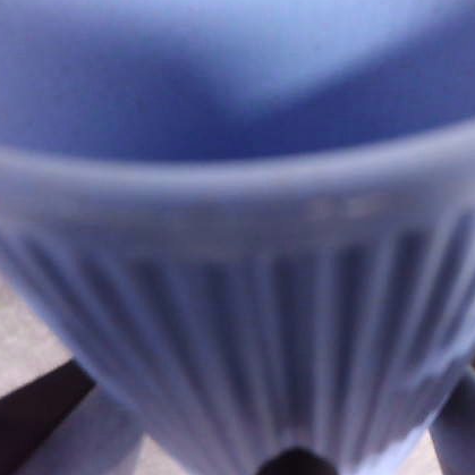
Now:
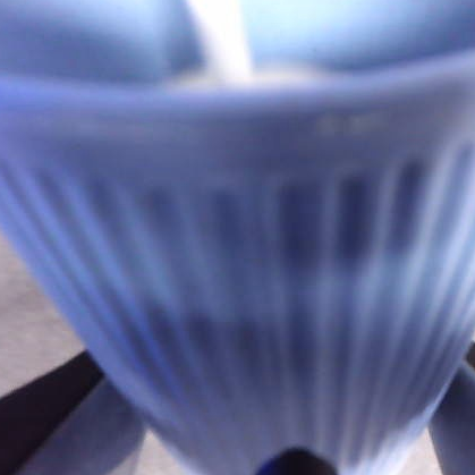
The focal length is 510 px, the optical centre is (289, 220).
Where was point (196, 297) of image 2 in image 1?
moved
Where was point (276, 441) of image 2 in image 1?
moved
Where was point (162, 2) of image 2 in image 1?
out of view
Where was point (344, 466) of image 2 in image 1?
moved
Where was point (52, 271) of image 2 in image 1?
moved
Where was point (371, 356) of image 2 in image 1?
moved
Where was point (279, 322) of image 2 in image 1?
moved
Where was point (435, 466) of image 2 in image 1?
on the gripper
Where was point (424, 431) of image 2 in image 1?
on the gripper
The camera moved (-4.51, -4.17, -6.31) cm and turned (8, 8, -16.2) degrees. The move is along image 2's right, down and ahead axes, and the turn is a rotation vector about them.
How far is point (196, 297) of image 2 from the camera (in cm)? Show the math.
In image 1: it moved, so can't triangulate
Depth ≈ 6.2 cm
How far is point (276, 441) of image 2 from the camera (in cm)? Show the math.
In image 1: it moved, so can't triangulate
Depth ≈ 7.4 cm
